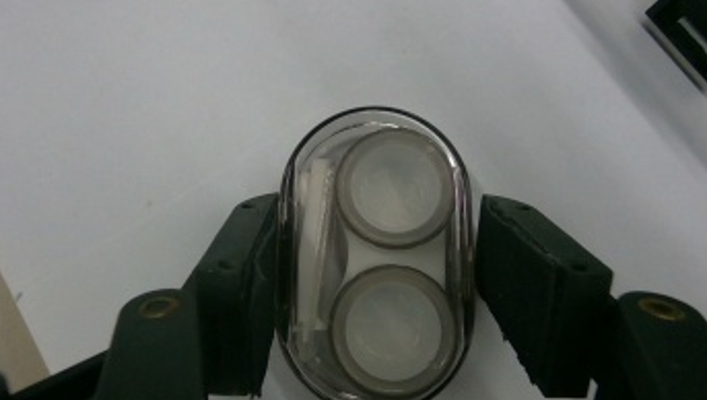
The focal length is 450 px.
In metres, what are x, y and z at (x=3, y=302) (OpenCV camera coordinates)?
(-0.090, 0.026, 0.112)

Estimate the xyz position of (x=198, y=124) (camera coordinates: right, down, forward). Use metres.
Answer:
(-0.041, -0.020, 0.117)

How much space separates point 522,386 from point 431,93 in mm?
75

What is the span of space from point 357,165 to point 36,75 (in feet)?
0.324

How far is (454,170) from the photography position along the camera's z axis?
85mm

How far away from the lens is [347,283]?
0.084 meters

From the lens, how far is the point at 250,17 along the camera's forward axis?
0.401 feet

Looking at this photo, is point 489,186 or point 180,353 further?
point 489,186

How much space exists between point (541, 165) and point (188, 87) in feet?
0.309

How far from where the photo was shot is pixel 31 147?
0.382 ft

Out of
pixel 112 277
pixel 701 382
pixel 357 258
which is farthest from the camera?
pixel 112 277

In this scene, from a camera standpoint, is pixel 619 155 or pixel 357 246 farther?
pixel 619 155

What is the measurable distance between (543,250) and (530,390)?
51 millimetres

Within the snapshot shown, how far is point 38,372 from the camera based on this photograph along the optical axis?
0.108 meters

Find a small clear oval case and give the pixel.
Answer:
(390, 262)

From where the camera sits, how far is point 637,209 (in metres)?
0.112

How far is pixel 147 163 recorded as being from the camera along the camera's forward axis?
11.5cm

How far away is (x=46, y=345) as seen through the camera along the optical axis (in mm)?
108
